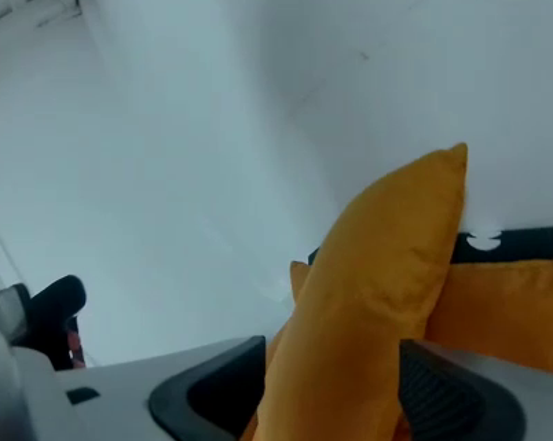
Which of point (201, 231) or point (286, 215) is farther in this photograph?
point (201, 231)

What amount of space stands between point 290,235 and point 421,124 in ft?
1.506

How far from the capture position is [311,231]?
523 mm

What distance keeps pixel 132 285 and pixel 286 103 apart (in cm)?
86.7

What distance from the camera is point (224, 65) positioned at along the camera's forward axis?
15.62 inches

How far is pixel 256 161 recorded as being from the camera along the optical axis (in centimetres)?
53.1

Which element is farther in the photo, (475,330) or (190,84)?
(190,84)

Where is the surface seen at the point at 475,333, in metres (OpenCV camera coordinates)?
(0.173, 0.100, 0.115)

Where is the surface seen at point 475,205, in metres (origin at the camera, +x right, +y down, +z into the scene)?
(0.258, -0.027, 0.197)

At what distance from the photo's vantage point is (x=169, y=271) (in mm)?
844

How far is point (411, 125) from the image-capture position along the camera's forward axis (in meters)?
0.217

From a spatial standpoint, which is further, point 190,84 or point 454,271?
point 190,84

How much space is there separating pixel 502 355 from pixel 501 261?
12.0cm

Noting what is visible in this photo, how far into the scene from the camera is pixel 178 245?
871 millimetres

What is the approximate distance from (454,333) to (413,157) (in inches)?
8.80

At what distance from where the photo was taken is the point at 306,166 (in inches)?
16.26

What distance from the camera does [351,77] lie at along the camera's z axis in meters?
0.240

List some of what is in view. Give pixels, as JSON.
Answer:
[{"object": "cushion", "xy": [362, 294]}]
